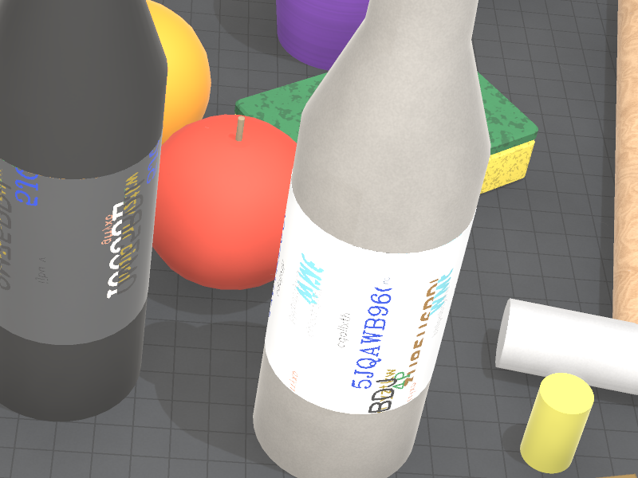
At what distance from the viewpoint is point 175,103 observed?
66.7 cm

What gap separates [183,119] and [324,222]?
174 millimetres

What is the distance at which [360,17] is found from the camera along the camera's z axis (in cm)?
74.5

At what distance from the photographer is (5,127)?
512 mm

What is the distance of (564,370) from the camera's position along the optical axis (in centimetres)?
63.0

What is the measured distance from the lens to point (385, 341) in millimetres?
541

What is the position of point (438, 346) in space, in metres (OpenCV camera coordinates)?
(0.040, 0.037, 0.568)

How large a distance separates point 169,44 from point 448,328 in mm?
158

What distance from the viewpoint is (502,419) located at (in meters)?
0.63

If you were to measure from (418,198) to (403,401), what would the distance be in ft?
0.32

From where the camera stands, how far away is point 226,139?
624 mm

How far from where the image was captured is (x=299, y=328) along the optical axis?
1.801 ft

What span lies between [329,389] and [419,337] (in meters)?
0.04

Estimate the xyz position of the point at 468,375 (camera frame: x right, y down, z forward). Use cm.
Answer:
(5.7, 5.2, 64.0)

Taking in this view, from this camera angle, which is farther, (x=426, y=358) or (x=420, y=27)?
(x=426, y=358)

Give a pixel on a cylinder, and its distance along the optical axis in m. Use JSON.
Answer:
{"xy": [557, 422], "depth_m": 0.591}

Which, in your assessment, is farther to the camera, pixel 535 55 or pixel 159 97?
pixel 535 55

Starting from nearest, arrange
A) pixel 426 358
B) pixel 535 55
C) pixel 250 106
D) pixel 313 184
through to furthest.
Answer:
pixel 313 184 < pixel 426 358 < pixel 250 106 < pixel 535 55
